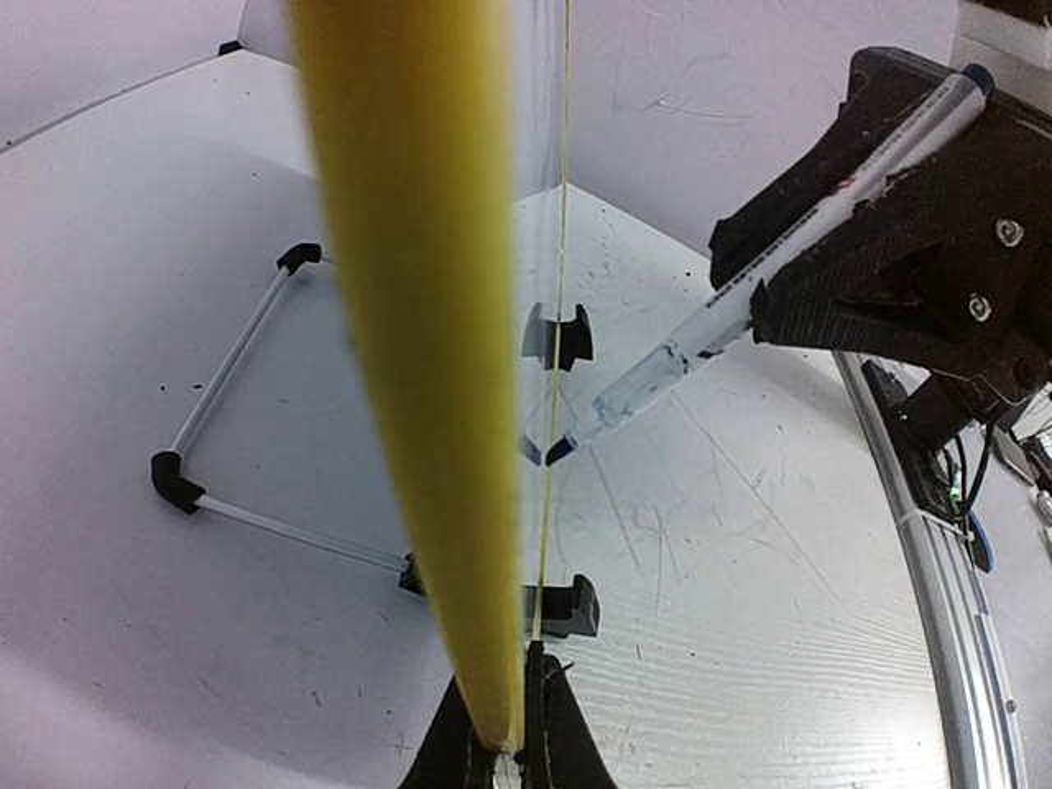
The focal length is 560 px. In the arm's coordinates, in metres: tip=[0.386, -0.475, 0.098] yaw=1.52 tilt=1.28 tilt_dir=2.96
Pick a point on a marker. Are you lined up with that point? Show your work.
Marker: pixel (955, 102)
Spot straight below the gripper: (399, 740)
Offset right in the image ≈ 0.052 m
Offset up in the image ≈ 0.068 m
Image right, in the arm's axes = (cos(yaw), sin(yaw)) = (cos(1.52), sin(1.52)) = (0.051, 0.999)
Image up, in the arm's axes = (-sin(yaw), cos(yaw)) = (-0.999, 0.051)
Move = offset right × image right + offset up × image up = 0.052 × (0.051, 0.999) + 0.068 × (-0.999, 0.051) = (-0.065, 0.055) m
Target = tip + move = (0.386, -0.475) + (-0.065, 0.055) = (0.321, -0.420) m
Length of the move = √((-0.065)² + 0.055²) = 0.085 m
Lined up (within 0.02 m)? 0.085 ≥ 0.02, so no
